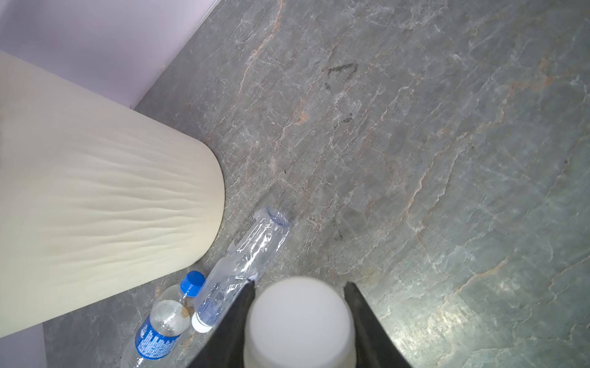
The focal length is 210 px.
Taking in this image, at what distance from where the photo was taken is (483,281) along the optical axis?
20.4cm

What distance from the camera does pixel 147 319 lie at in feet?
0.97

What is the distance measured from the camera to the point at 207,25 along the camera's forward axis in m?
0.41

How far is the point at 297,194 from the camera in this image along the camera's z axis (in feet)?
0.95

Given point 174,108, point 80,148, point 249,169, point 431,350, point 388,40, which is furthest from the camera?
point 174,108

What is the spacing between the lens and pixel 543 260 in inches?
7.47

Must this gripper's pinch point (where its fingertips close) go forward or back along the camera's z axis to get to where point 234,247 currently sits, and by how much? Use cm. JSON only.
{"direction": "forward", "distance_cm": 16.4}

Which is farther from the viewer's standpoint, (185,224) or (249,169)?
(249,169)

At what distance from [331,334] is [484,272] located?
0.728 ft

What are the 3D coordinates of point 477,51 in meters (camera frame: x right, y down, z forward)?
(0.199, -0.131, 0.229)

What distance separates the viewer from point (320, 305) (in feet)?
0.26

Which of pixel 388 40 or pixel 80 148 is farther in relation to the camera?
pixel 388 40

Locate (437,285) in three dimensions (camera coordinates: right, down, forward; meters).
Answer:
(0.145, 0.106, 0.218)

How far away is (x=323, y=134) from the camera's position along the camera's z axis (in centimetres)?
28.6

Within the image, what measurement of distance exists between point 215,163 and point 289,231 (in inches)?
6.42

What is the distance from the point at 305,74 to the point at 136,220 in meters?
0.27

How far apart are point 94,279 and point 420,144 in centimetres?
35.9

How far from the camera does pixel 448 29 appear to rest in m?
0.24

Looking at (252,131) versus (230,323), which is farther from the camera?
(252,131)

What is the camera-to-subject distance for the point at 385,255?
0.785ft

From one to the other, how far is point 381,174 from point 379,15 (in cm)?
20.2

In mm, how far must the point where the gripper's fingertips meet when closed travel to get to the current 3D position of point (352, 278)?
181

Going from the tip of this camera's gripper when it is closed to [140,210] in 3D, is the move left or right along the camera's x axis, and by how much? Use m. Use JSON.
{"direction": "left", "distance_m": 0.162}

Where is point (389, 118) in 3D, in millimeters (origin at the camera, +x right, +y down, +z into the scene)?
(113, -68, 256)

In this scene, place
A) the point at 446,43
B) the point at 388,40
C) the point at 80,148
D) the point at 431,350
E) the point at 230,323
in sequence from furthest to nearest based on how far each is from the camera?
1. the point at 388,40
2. the point at 446,43
3. the point at 431,350
4. the point at 80,148
5. the point at 230,323

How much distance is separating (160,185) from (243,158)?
0.416ft

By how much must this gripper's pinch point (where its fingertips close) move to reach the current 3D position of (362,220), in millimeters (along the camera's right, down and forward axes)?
(80, -1, 159)
